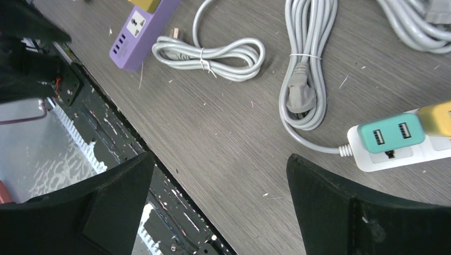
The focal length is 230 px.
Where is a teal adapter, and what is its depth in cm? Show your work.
Position in the image: (393, 133)
Opposite edges: (387, 118), (395, 148)
Span in the image = sqrt((395 - 387)^2 + (148 - 118)^2) = 31 px
Actual span ≈ 2.6 cm
Depth = focal length * actual span / span in the image = 230 * 2.6 / 31 = 19.3 cm
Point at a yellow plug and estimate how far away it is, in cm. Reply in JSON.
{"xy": [434, 114], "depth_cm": 17.3}
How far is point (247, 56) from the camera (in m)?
0.303
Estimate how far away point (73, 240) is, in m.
0.072
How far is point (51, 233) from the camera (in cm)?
6.3
